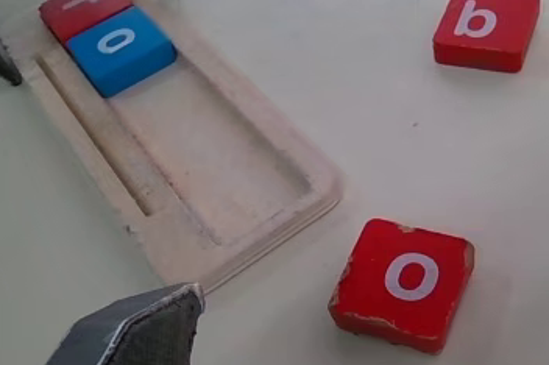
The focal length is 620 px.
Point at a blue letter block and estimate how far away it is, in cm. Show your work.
Pixel: (123, 49)
Opposite edges: (84, 71), (159, 31)
Apparent size = √((159 - 84)² + (71 - 31)²) = 85 px
Real size ≈ 3.2 cm
Distance = focal length × real size / apparent size = 620 × 3.2 / 85 = 23.3 cm
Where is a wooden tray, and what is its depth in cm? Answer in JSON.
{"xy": [209, 177], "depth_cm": 20.2}
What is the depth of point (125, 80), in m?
0.230
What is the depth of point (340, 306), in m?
0.157
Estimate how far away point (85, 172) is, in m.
0.211
